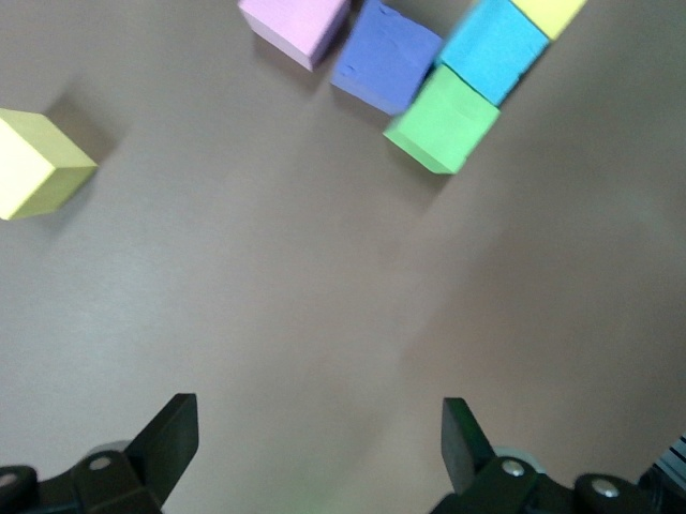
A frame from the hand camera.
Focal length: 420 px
Depth aside, aligning with the pink block located at [301, 27] needs a move of 2.2cm left and 21.9cm up.
Laterally, the yellow block located at [44, 168] lies away from the gripper tips by 21.7cm left.
Distance from the claw tips to the green block located at [448, 118] is estimated at 25.3cm.
Projected onto the approach axis, the distance from the fingertips to the pink block located at [301, 27] comes to 15.4cm.
